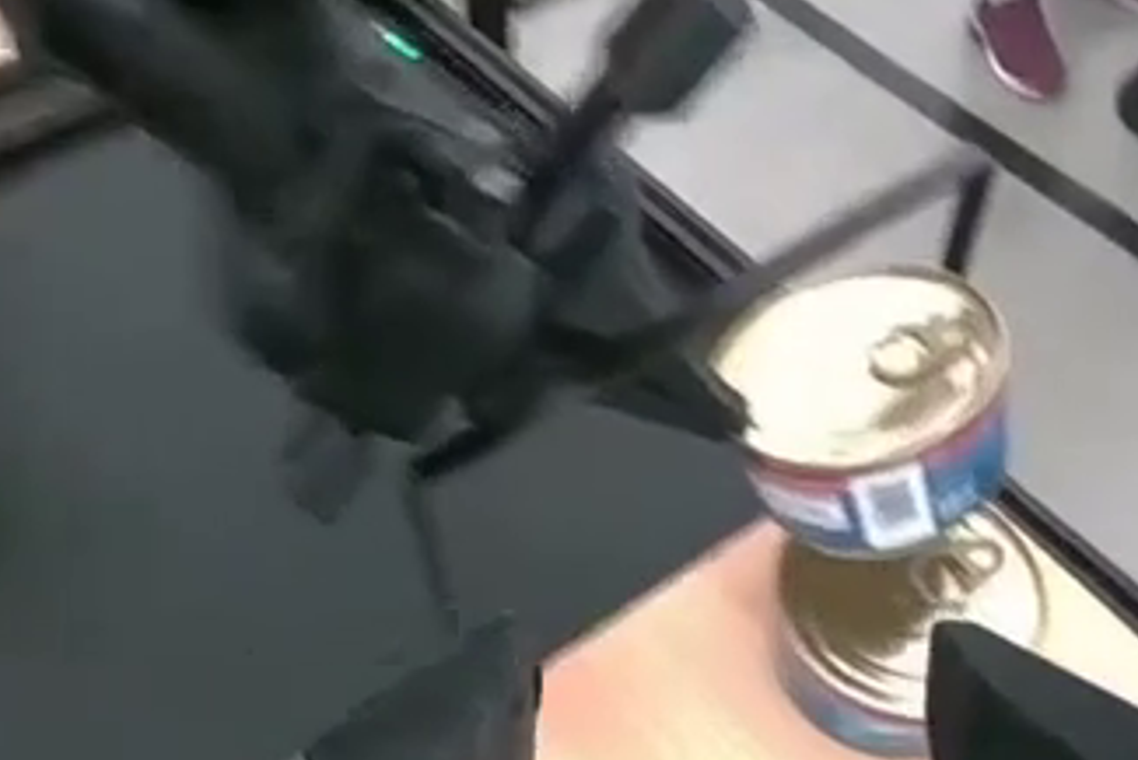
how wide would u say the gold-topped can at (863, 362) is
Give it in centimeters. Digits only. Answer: 7.7
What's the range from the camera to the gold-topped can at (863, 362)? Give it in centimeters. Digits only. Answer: 34.0
